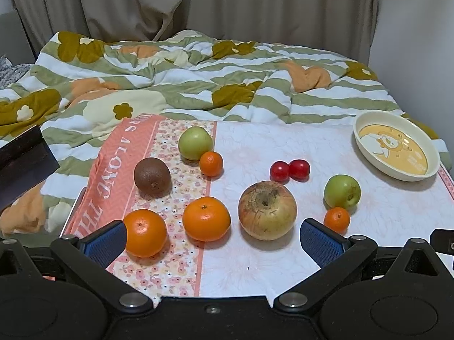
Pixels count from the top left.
1. Is pulling the green apple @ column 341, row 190 to the right in the photo a way to move it away from the kiwi?
yes
2. If the kiwi slides left in the image, does the sideways gap between it and the green apple get smaller?
no
